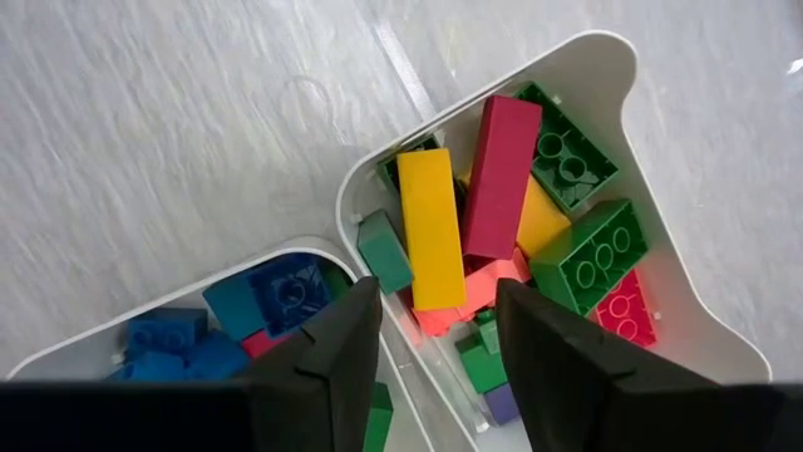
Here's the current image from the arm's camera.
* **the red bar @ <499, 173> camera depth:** 7.6 in.
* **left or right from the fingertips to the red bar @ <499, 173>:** Right.
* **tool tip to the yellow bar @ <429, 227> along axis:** 3.4 in.
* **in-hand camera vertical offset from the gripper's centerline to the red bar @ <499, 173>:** Up by 0.4 in.
